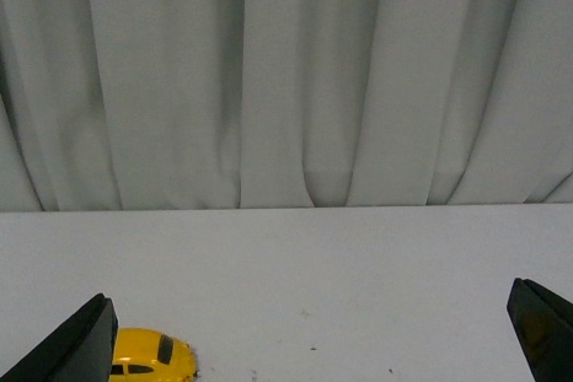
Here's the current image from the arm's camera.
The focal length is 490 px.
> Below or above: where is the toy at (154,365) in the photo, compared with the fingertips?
Below.
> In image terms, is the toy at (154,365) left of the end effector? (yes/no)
Yes.
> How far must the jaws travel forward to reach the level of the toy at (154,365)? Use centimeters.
15.1
